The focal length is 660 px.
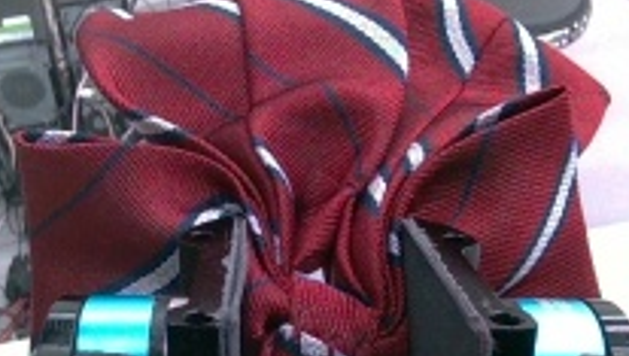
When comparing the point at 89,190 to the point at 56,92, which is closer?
the point at 89,190

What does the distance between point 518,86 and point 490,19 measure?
0.016 meters

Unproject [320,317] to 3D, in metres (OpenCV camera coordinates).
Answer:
(0.001, 0.021, 0.097)

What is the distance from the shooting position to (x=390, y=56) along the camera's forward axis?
113 mm

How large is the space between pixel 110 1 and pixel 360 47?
141.6cm

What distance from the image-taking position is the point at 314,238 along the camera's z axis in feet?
0.334

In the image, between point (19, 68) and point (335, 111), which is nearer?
point (335, 111)

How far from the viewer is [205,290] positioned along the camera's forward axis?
80mm

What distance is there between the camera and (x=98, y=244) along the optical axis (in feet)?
0.330

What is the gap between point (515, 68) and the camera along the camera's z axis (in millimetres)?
119

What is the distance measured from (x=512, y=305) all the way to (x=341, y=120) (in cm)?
4.1

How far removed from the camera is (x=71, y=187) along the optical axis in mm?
98

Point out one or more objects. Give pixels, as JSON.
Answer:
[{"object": "dark red bow tie", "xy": [329, 108]}]

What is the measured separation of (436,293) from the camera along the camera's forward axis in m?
0.084

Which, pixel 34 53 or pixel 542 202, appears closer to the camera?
pixel 542 202

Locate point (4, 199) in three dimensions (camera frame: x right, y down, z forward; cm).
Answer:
(-65.3, 4.4, 133.4)

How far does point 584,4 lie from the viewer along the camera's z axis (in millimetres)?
1211

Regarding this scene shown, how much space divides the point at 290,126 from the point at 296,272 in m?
0.023
